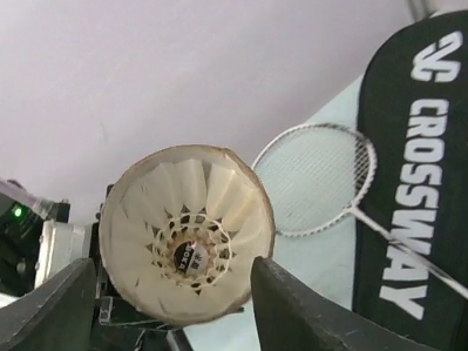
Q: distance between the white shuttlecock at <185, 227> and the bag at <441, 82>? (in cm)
69.0cm
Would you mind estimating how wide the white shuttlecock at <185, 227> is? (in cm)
6.3cm
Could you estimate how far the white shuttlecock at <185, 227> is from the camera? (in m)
0.178m
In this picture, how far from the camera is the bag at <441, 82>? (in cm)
69.7cm
